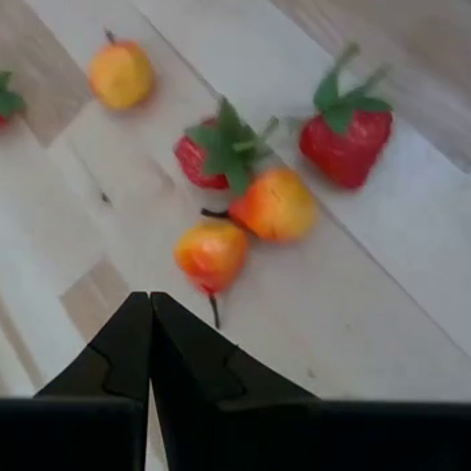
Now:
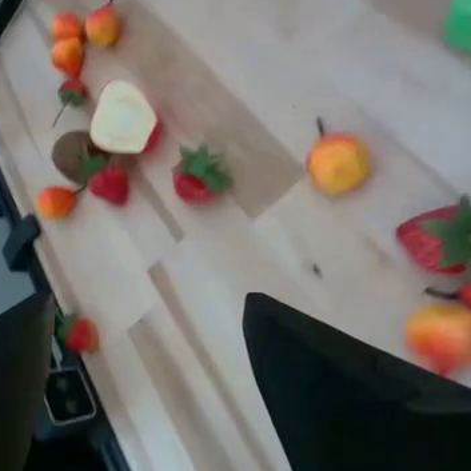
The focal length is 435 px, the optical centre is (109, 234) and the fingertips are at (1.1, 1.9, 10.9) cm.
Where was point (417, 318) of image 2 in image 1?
[185, 237]
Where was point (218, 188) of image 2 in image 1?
[7, 111]
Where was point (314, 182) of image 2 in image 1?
[98, 96]
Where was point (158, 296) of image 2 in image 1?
out of view
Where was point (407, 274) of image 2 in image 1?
[187, 197]
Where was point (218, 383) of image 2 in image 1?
[11, 332]
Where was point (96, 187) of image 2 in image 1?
out of view
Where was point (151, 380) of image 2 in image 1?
out of view
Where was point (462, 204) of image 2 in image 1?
[223, 110]
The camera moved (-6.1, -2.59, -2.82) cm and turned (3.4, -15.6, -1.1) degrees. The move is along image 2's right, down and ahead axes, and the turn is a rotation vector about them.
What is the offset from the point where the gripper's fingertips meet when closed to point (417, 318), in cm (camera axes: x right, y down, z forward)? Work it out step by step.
Match in image 1: (185, 237)
Lens distortion: small
With the camera's turn undone = (185, 237) rotated by (-3.4, 15.6, 1.1) degrees = (317, 267)
Parallax in x = 317 - 417 = -100 px
Pixels from centre = 317 - 109 = 208 px
Depth = (focal length · move right - pixels from centre · move ahead) / parallax = (435 · (-6.1) - 208 · (-2.82)) / (-100) = (-2653.5 - (-586.56)) / (-100) = -2066.94 / (-100) = 20.7 cm
Right of the camera ≈ 14.9 cm
Down from the camera ≈ 4.0 cm
From the fingertips = (right, down, depth) - fingertips = (14.9, 4.0, 20.7) - (1.1, 1.9, 10.9) = (13.8, 2.1, 9.8) cm
Between the fingers? no
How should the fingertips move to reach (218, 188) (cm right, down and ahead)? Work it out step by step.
Match in image 1: (7, 111)
Lens distortion: small
With the camera's turn undone = (7, 111) rotated by (-3.4, 15.6, 1.1) degrees = (130, 141)
Parallax in x = 130 - 218 = -88 px
Pixels from centre = 130 - 109 = 21 px
Depth = (focal length · move right - pixels from centre · move ahead) / parallax = (435 · (-6.1) - 21 · (-2.82)) / (-88) = (-2653.5 - (-59.22)) / (-88) = -2594.28 / (-88) = 29.5 cm
Right of the camera = (x - centre x) · depth / focal length = (218 - 109) · 29.5 / 435 = 7.4 cm
Down from the camera = (y - centre y) · depth / focal length = (188 - 234) · 29.5 / 435 = -3.1 cm
From the fingertips = (right, down, depth) - fingertips = (7.4, -3.1, 29.5) - (1.1, 1.9, 10.9) = (6.3, -5.0, 18.6) cm
Between the fingers? no
